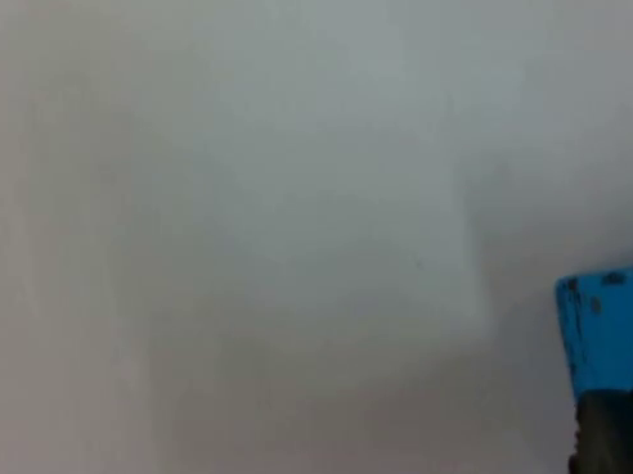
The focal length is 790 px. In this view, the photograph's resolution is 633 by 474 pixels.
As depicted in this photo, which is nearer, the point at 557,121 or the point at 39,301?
the point at 39,301

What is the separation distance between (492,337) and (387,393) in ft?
0.078

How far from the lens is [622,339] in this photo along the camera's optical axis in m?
0.129

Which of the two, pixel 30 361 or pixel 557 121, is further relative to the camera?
pixel 557 121

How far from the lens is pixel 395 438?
148 mm

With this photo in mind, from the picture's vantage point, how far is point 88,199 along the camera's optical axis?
14.4 cm

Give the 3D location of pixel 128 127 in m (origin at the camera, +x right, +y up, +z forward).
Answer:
(-0.035, 0.020, 0.148)

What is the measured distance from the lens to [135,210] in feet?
0.477

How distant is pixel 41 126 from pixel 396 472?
0.091 metres

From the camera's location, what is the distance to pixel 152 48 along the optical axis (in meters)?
0.151

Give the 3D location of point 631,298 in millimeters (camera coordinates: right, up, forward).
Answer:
(51, -10, 128)

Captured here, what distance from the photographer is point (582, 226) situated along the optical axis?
161 mm

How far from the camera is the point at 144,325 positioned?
14.2 cm

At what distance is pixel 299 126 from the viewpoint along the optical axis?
0.154 metres

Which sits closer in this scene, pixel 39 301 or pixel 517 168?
pixel 39 301

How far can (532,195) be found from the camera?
16.0 cm

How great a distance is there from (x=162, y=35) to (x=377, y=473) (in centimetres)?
9.2

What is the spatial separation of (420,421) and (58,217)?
0.076m

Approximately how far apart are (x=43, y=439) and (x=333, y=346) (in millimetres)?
53

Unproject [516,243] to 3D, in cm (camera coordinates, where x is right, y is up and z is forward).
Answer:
(4.0, -0.1, 15.8)
